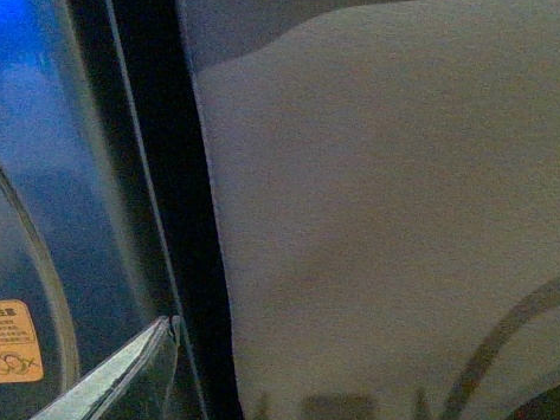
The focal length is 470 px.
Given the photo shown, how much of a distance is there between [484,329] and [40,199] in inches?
9.14

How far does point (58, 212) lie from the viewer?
22.6cm

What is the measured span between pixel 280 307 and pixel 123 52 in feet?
0.50

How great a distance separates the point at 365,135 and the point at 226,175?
0.07 meters

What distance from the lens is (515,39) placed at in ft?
0.59

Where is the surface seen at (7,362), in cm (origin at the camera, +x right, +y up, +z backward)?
(-15.6, -8.8, -28.1)

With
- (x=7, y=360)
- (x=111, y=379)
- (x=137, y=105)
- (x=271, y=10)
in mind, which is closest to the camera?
(x=111, y=379)

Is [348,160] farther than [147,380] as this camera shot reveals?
Yes

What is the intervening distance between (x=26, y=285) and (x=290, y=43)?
181mm

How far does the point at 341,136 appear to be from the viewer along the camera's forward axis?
0.21 m

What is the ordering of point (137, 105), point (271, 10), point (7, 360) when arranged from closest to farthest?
1. point (271, 10)
2. point (137, 105)
3. point (7, 360)

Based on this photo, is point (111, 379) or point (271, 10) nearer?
point (111, 379)

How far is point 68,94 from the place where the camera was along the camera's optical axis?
201 millimetres

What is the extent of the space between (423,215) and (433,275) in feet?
0.12

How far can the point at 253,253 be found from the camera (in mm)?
255

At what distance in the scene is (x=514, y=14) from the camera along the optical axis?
176mm

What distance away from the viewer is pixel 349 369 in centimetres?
28.2

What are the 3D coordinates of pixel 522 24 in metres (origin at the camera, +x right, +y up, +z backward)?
(0.095, 0.073, -0.177)

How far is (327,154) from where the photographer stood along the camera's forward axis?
0.713ft

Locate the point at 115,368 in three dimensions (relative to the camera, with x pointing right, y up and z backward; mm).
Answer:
(-28, -27, -83)

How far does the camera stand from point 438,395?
27.5 cm

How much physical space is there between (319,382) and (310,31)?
20.7cm

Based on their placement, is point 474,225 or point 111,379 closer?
point 111,379
